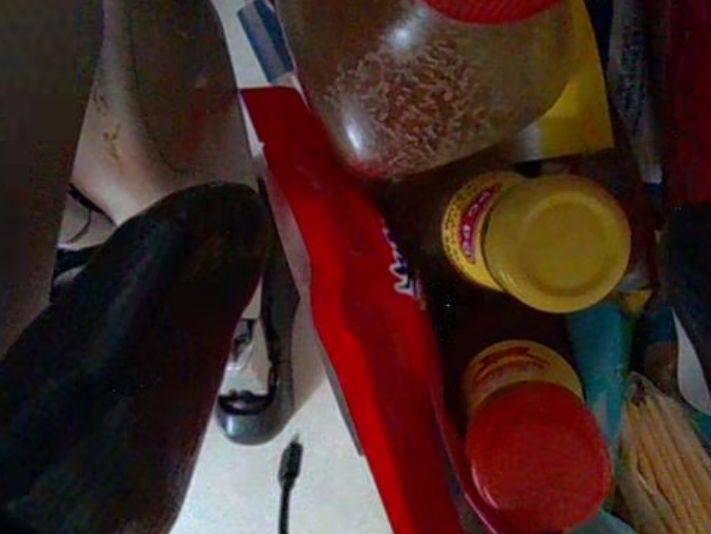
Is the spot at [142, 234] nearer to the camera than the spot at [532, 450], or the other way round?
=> The spot at [142, 234]
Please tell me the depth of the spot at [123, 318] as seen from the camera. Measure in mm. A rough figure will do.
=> 62 millimetres
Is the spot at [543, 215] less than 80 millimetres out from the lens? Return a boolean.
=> False
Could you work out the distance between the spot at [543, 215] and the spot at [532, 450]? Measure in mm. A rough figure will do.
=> 48 millimetres
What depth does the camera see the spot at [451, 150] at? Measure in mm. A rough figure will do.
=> 132 millimetres
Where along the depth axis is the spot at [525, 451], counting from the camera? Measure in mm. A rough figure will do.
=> 122 millimetres
